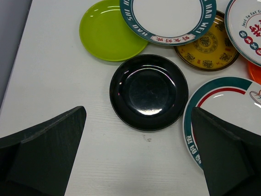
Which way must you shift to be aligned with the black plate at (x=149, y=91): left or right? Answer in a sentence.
Relative to the gripper, the black plate at (x=149, y=91) is on the right.
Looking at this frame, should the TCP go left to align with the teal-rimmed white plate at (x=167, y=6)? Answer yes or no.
No.
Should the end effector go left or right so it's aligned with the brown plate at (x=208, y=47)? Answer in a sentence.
To line up with the brown plate at (x=208, y=47), the gripper must shift right.
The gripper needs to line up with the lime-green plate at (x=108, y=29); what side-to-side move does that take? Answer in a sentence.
Relative to the jaws, the side-to-side position of the lime-green plate at (x=108, y=29) is 7.6 cm left.
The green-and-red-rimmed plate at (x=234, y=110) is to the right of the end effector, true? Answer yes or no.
Yes.
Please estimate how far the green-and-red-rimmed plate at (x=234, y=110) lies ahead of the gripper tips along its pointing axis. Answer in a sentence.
Only counting the approach direction, the green-and-red-rimmed plate at (x=234, y=110) is forward of the fingertip plane by 11.0 cm.
